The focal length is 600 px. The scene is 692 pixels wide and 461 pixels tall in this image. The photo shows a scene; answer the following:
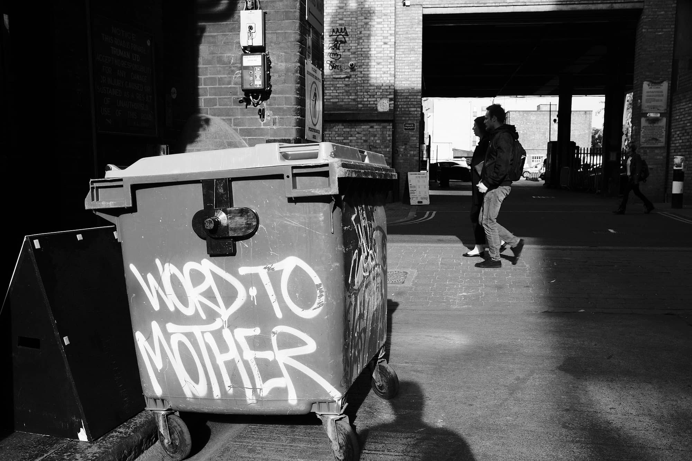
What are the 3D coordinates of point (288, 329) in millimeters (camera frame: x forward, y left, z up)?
(2857, 275, -469)

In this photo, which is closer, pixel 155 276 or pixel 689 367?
pixel 155 276

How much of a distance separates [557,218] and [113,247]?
1174 cm

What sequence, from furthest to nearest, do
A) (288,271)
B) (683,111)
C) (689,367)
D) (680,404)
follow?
(683,111) → (689,367) → (680,404) → (288,271)

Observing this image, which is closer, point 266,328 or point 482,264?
point 266,328

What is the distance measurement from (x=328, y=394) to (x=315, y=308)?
421 millimetres

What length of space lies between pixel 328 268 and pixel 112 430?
4.77 ft

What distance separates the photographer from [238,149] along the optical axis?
2.87 m

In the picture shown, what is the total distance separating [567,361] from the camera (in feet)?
14.7

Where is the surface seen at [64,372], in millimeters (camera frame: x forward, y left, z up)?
(2930, 1367, -693)

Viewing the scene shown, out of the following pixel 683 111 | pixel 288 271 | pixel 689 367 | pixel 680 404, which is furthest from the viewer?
pixel 683 111

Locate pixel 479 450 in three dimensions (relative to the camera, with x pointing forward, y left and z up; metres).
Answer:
(3.09, -0.69, -1.13)

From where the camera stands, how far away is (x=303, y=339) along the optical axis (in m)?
2.85

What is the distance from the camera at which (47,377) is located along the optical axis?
2.98m

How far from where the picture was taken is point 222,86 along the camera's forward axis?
5.67 metres

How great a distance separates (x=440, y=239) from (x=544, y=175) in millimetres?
32202

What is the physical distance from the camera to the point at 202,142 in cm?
577

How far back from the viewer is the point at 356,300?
10.2 ft

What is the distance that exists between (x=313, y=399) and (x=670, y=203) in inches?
684

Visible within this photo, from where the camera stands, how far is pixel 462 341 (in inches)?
197

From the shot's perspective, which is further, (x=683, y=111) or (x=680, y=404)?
(x=683, y=111)

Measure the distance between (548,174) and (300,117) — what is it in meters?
30.1

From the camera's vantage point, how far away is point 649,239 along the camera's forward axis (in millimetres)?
9938
